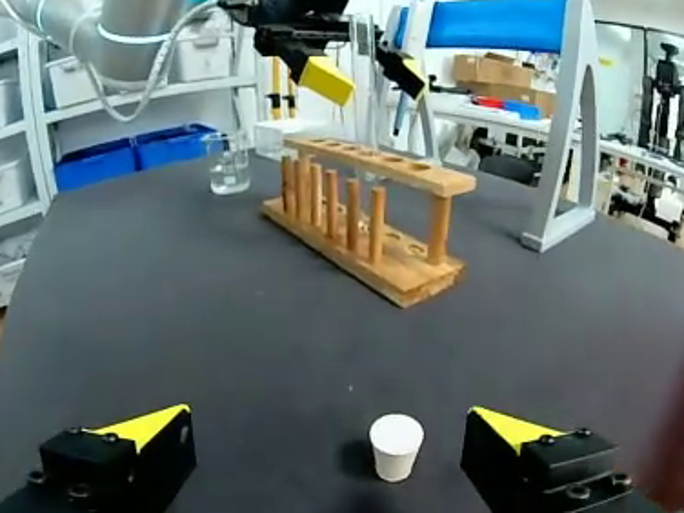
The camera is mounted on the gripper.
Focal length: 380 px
sensor-to-spot at x=299, y=419 distance ... 17.8 cm
sensor-to-stopper at x=395, y=446 distance ... 13.4 cm
sensor-to-spot at x=603, y=42 distance ... 408.3 cm
sensor-to-spot at x=322, y=512 distance ... 13.2 cm
